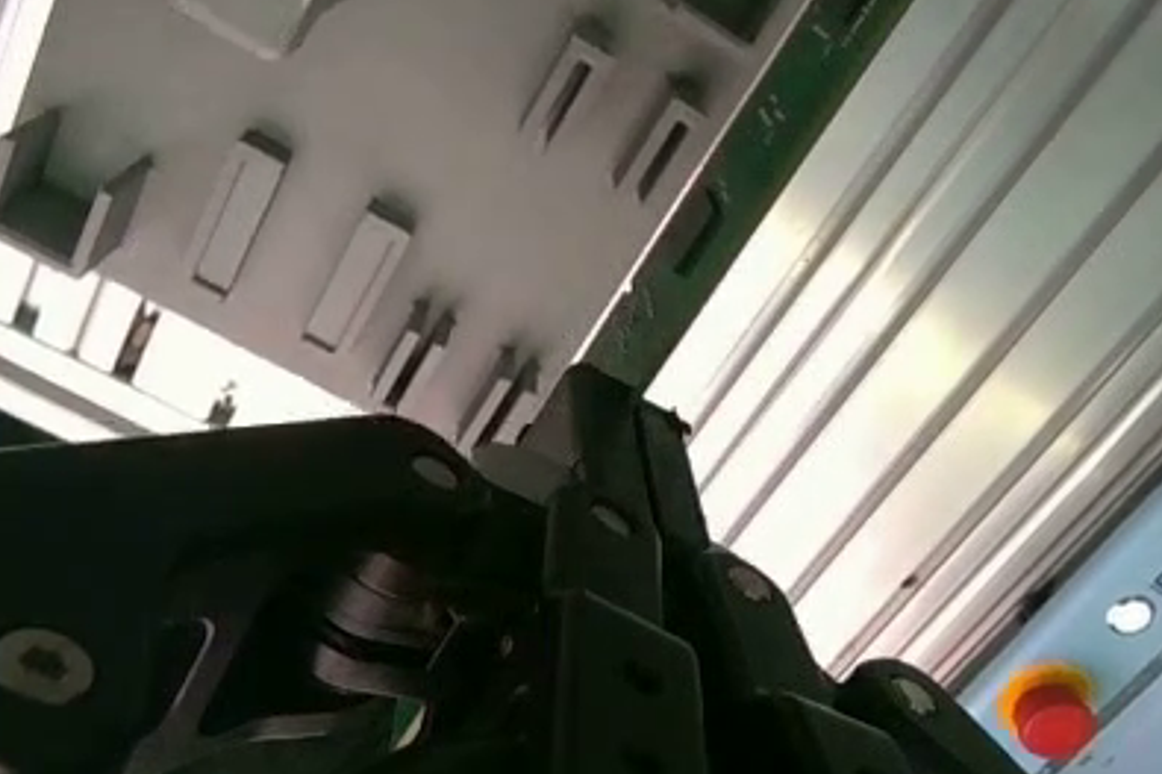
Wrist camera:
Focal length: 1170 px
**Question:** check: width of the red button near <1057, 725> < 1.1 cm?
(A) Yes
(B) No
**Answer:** (B) No

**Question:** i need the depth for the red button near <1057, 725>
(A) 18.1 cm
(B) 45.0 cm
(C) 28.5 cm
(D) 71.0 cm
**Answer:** (B) 45.0 cm

